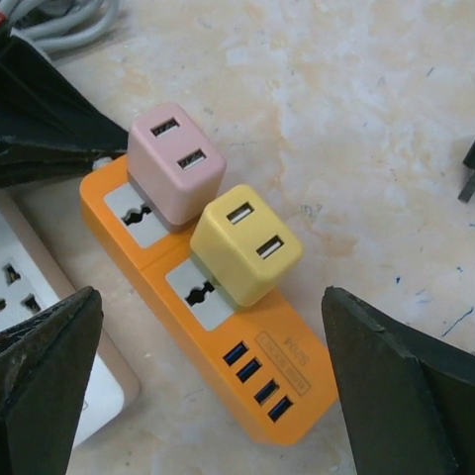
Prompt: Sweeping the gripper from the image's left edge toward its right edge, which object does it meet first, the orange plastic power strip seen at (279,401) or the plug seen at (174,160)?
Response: the plug

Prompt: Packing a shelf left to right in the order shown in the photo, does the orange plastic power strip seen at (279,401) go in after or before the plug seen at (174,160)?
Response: after

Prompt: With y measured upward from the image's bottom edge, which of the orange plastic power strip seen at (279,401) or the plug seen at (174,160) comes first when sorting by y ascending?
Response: the orange plastic power strip

